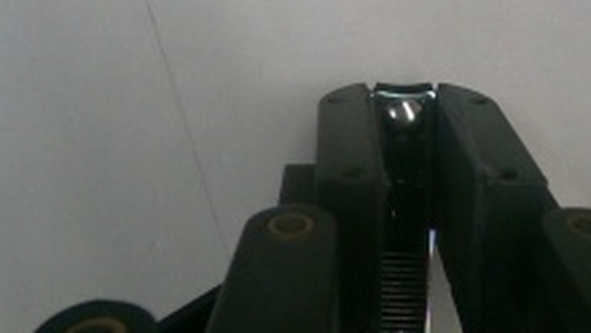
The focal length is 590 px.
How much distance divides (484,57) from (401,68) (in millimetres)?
17

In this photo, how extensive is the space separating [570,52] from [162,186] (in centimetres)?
8.4

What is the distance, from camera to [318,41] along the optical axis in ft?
0.37

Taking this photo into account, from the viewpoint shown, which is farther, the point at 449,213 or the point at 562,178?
the point at 562,178

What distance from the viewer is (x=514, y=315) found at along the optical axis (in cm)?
7.4

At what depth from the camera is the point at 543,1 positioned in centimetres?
11.1

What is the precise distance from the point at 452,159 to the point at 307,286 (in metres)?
0.03

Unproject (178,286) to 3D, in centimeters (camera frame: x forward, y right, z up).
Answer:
(11.4, -2.1, -2.2)

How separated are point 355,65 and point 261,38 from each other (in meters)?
0.02

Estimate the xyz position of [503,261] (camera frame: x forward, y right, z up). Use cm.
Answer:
(7.1, 2.6, -1.2)

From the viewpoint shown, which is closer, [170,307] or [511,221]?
[511,221]

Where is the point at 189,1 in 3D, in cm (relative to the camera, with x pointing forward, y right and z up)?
(11.6, -2.1, 3.3)

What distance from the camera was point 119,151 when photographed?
0.12m

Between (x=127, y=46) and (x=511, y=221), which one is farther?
(x=127, y=46)

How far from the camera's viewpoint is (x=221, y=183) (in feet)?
0.38

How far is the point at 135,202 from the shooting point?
115 millimetres

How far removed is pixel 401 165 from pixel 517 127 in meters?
0.04

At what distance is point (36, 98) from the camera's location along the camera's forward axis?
11.7 centimetres

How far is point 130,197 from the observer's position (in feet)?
0.38

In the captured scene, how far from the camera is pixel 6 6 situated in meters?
0.12
